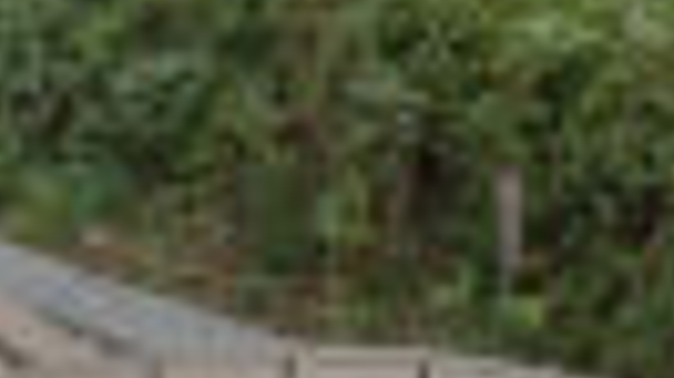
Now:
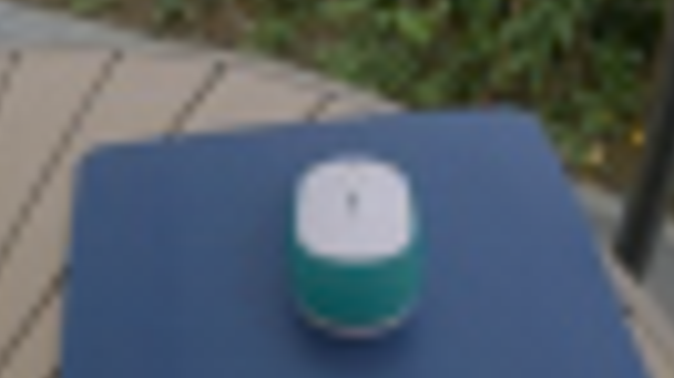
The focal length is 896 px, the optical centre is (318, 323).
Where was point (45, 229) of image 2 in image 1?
out of view
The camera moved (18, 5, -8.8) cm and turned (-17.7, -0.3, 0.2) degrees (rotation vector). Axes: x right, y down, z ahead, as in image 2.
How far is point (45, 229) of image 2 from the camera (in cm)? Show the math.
In image 1: out of view, so can't triangulate
Estimated depth: about 44.3 cm
